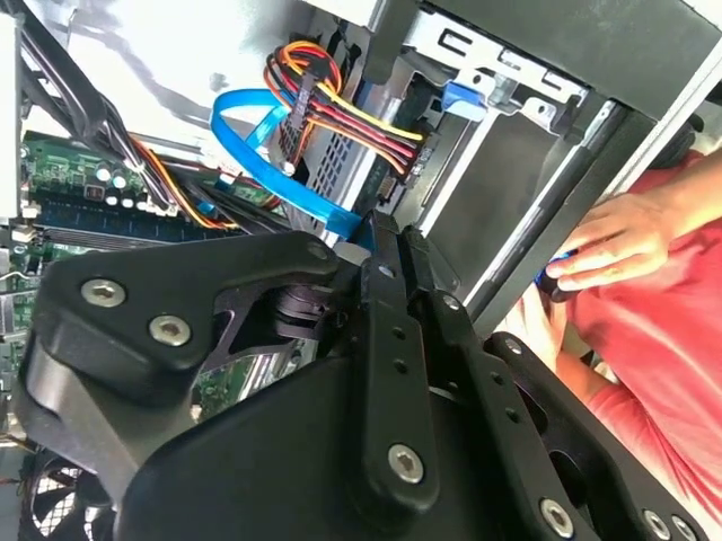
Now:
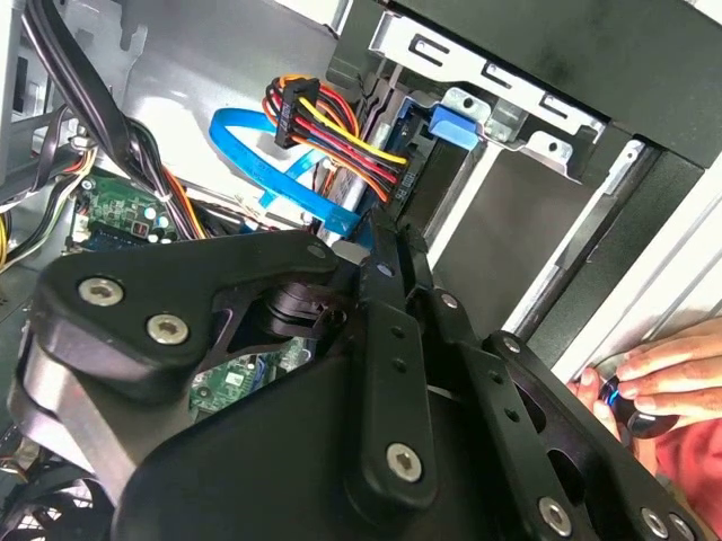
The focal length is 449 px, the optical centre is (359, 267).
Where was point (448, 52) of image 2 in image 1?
[471, 43]
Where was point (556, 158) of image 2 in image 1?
[543, 118]
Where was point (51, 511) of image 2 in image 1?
[65, 469]
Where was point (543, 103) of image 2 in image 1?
[544, 79]
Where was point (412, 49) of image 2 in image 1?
[440, 42]
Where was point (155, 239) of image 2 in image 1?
[114, 201]
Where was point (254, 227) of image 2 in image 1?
[230, 181]
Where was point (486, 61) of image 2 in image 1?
[502, 48]
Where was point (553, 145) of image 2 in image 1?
[541, 108]
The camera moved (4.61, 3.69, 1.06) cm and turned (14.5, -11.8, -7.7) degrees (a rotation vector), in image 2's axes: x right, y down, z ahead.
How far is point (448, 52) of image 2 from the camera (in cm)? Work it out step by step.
In image 1: (471, 43)
Lens distortion: small
Without the rotation = (471, 43) rotated by (-14.5, 11.8, 7.7) degrees = (584, 182)
Parallax in x = 584 - 448 = 136 px
Pixels from centre = 584 - 359 = 225 px
Depth = (focal length * move right - pixels from centre * move ahead) / parallax = (449 * 4.61 - 225 * 1.06) / 136 = (2069.89 - 238.5) / 136 = 1831.39 / 136 = 13.5 cm
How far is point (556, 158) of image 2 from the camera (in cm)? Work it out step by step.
In image 1: (543, 118)
Lens distortion: small
Without the rotation = (543, 118) rotated by (-14.5, 11.8, 7.7) degrees = (664, 261)
Parallax in x = 664 - 556 = 108 px
Pixels from centre = 664 - 359 = 305 px
Depth = (focal length * move right - pixels from centre * move ahead) / parallax = (449 * 4.61 - 305 * 1.06) / 108 = (2069.89 - 323.3) / 108 = 1746.59 / 108 = 16.2 cm
